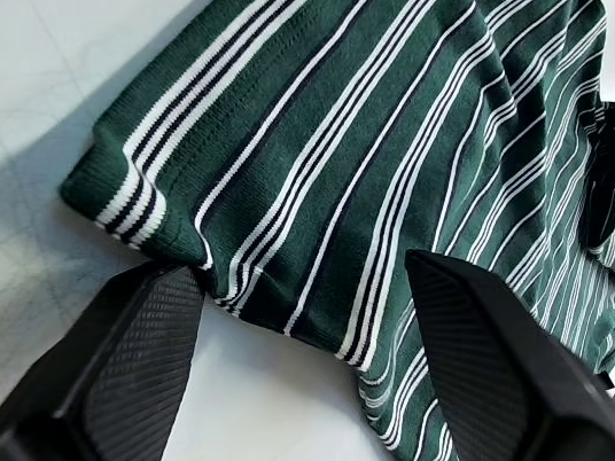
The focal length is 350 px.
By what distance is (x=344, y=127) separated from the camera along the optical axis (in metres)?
0.115

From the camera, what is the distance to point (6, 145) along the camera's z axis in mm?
74

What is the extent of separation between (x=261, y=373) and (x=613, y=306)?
1.251 feet

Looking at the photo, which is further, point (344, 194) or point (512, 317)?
point (344, 194)

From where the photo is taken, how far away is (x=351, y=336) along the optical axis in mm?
117

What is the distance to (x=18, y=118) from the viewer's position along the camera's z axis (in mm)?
75

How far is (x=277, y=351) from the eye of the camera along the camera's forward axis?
11.9 cm

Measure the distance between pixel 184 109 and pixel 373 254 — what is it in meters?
0.075

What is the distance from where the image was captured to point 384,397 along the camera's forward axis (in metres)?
0.146

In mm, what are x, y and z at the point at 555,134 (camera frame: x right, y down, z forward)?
(157, -60, 220)

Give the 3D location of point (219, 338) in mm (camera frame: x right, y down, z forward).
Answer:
(-27, 33, 105)

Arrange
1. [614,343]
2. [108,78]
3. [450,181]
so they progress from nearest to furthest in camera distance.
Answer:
[108,78], [450,181], [614,343]

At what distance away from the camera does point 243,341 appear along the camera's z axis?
11.0cm

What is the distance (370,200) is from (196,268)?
65 millimetres

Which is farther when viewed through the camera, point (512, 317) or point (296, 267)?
point (296, 267)

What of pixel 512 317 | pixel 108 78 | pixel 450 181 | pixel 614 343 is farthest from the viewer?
pixel 614 343

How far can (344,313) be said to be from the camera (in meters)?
0.116

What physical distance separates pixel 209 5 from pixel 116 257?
68mm

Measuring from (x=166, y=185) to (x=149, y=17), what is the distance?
41mm

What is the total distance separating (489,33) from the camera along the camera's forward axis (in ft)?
0.514

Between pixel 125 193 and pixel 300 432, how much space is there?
10.5cm

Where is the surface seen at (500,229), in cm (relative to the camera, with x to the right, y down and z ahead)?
(10.6, 0.0, 18.9)

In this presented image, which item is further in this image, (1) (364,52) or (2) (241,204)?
(1) (364,52)
